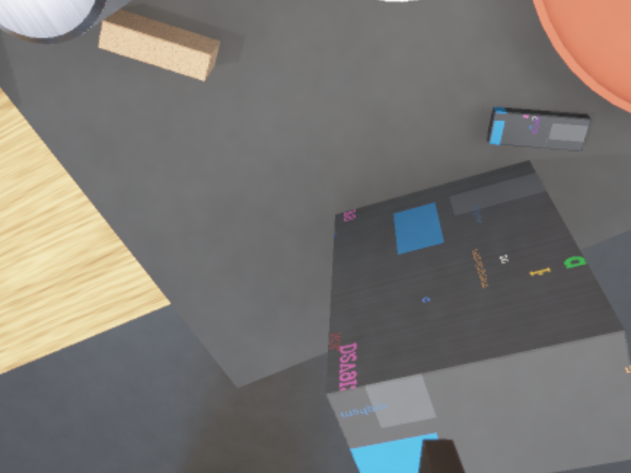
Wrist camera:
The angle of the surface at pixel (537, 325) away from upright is 0 deg.
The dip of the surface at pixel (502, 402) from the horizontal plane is 0 deg.
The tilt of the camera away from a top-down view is 30 deg.
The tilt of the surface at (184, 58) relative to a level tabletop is 0 deg.
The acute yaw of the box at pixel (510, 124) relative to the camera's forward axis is 89 deg.
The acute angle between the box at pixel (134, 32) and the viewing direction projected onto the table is 77 deg.
